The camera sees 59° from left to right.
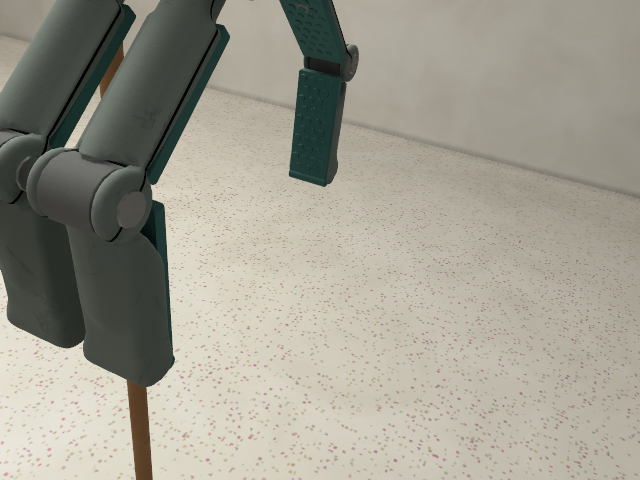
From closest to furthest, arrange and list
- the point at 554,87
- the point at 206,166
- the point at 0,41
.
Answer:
the point at 206,166
the point at 554,87
the point at 0,41

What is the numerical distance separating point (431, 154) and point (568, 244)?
1.110m

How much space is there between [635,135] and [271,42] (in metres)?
2.317

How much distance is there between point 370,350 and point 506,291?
72.0 centimetres

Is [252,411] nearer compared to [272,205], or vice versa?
[252,411]

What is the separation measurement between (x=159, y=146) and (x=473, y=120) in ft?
11.690

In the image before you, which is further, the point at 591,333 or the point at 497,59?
the point at 497,59

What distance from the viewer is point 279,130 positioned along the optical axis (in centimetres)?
358.0

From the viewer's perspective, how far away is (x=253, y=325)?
6.295 feet

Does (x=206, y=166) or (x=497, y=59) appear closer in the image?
(x=206, y=166)

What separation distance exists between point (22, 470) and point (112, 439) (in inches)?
8.30

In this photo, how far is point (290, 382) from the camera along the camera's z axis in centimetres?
170.9

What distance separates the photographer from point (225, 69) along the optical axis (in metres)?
4.062

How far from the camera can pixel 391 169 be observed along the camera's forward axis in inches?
127.02

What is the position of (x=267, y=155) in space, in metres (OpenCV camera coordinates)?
(-0.299, -0.481, 3.209)

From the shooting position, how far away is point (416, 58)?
11.326 feet

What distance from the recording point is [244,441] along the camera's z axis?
1506 millimetres

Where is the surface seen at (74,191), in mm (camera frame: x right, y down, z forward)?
(-46, -9, 105)

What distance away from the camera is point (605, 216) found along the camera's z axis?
2.986 meters

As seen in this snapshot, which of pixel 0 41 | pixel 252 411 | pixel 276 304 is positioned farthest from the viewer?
pixel 0 41

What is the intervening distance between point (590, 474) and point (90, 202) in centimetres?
175.1

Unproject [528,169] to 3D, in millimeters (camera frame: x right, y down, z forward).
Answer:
(1275, -431, 3448)

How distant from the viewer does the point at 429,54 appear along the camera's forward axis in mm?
3409
